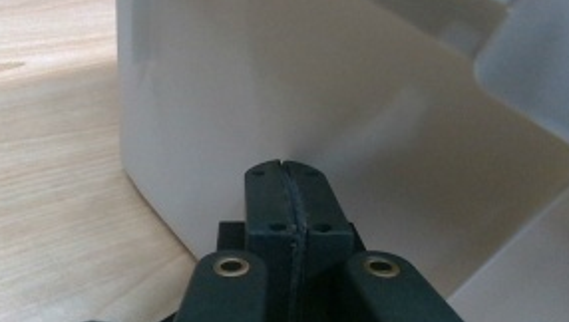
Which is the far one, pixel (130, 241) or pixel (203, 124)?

pixel (130, 241)

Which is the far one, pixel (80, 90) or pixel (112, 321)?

pixel (80, 90)

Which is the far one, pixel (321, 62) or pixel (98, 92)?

pixel (98, 92)

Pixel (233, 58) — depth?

10 cm

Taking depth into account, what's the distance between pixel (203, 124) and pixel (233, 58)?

3 cm

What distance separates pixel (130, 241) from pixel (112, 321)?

3 cm

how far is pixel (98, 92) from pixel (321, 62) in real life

17 cm

